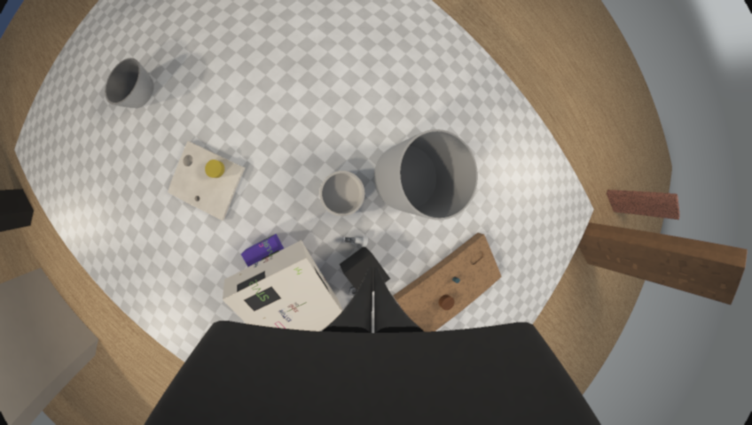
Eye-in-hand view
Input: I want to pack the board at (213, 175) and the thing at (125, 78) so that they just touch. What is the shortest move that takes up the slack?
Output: Around 108 millimetres
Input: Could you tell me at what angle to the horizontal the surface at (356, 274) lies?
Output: Around 0 deg
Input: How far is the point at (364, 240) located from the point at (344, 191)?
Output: Around 71 millimetres
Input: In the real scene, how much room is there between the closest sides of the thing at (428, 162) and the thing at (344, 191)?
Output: Around 20 millimetres
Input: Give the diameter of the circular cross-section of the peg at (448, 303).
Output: Around 23 millimetres
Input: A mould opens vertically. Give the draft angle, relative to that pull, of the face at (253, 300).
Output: Around 68 deg
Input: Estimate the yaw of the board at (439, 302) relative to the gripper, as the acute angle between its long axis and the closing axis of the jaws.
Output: Around 32 deg
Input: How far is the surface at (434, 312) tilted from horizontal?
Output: Around 0 deg
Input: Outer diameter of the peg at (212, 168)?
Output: Around 24 millimetres
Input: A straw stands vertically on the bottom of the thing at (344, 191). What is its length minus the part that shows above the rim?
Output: Around 19 millimetres
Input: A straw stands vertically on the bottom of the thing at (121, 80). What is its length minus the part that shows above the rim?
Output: Around 52 millimetres
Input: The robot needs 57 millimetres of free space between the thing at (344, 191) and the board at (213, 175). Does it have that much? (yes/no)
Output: Yes
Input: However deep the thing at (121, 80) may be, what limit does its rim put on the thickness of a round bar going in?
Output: Around 65 millimetres
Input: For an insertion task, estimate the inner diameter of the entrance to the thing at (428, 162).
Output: Around 95 millimetres
